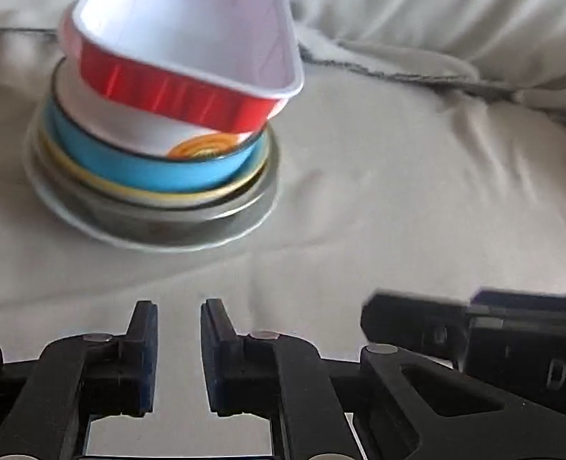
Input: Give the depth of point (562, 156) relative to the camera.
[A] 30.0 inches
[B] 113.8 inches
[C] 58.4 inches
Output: A
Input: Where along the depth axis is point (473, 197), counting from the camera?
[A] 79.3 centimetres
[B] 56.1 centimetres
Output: B
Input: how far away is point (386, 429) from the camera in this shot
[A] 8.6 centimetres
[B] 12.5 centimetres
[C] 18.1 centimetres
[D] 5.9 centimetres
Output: A
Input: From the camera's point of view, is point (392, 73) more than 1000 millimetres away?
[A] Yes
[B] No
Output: B
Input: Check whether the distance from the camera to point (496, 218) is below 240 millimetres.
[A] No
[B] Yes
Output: A
